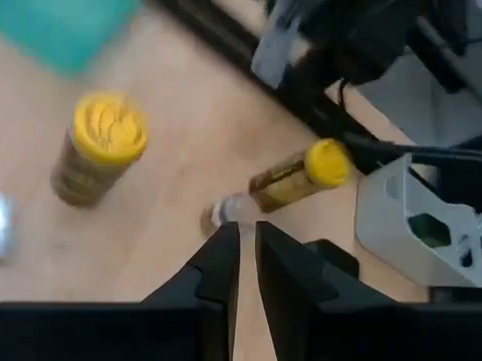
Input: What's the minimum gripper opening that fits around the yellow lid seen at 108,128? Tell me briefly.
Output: Roughly 0.047 m.
